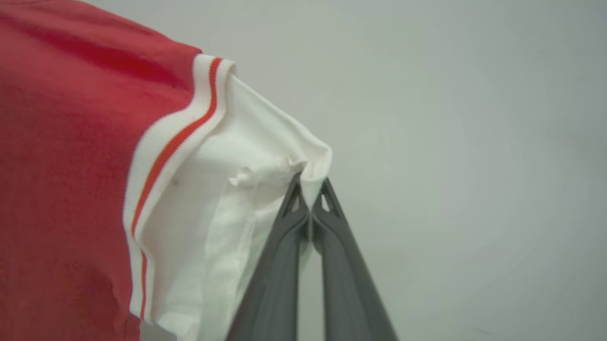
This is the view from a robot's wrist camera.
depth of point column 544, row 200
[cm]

31.7 cm.

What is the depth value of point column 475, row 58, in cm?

Somewhere near 28.4 cm.

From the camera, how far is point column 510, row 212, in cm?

Its depth is about 32.1 cm.

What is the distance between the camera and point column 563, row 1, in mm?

I'd say 269 mm.

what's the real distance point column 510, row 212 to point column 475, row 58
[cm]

They're about 20.5 cm apart.

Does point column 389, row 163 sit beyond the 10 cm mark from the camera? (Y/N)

Y

